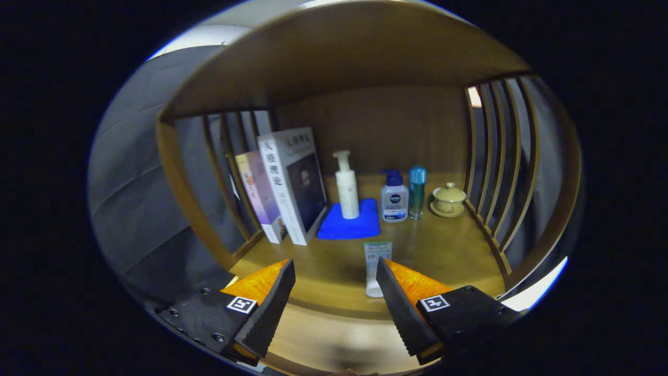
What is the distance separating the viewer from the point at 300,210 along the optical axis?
33.6 centimetres

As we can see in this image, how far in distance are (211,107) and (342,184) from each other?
13.56 inches

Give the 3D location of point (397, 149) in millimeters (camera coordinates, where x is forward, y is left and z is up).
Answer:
(393, -149, 129)

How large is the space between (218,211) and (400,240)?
831mm

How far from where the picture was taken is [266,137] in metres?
0.26

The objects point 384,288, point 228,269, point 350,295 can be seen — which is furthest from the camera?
point 228,269

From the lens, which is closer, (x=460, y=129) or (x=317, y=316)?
(x=317, y=316)

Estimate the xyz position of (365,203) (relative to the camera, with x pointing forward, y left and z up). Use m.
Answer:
(0.453, -0.074, -0.027)

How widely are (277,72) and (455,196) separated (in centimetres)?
43.8

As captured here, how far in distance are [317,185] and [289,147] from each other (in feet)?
0.47

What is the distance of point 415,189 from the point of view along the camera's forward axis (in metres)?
0.34

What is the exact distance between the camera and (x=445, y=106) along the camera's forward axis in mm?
298

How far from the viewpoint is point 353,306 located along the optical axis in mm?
199

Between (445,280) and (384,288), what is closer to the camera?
(384,288)

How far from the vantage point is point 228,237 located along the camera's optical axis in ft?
2.49

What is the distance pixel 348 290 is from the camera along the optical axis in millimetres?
231

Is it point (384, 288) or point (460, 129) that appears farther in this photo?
point (460, 129)

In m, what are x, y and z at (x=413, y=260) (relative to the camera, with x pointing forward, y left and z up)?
(0.263, -0.133, -0.134)

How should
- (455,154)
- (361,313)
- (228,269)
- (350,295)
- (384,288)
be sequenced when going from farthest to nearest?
1. (455,154)
2. (228,269)
3. (350,295)
4. (361,313)
5. (384,288)

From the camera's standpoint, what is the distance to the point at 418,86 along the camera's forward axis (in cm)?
29.6

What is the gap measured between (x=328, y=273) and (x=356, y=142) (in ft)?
1.14

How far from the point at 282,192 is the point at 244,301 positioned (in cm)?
25.5

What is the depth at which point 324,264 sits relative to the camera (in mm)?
295
